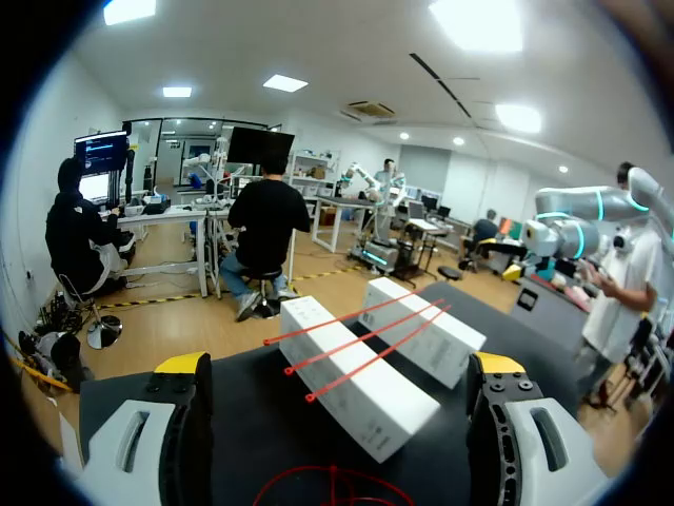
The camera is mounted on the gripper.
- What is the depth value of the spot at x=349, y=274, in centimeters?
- 269.0 centimeters
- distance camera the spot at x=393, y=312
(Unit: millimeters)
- 449 millimeters
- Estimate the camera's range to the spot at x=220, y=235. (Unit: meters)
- 2.586 meters
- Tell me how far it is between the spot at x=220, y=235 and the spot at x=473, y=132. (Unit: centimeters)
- 438.0 centimeters
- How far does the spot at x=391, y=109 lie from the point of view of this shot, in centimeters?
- 336.0 centimeters
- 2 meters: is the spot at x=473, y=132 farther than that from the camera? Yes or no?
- yes
